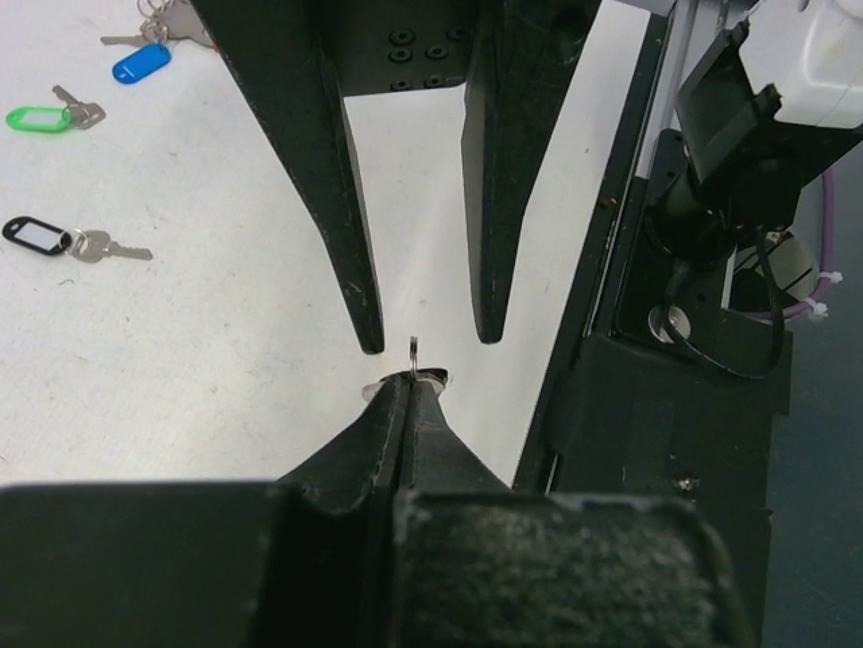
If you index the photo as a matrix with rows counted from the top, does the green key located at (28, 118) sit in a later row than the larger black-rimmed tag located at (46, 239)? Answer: no
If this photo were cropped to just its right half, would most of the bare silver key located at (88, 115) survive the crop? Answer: no
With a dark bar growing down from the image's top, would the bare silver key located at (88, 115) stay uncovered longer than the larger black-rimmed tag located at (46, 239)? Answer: no
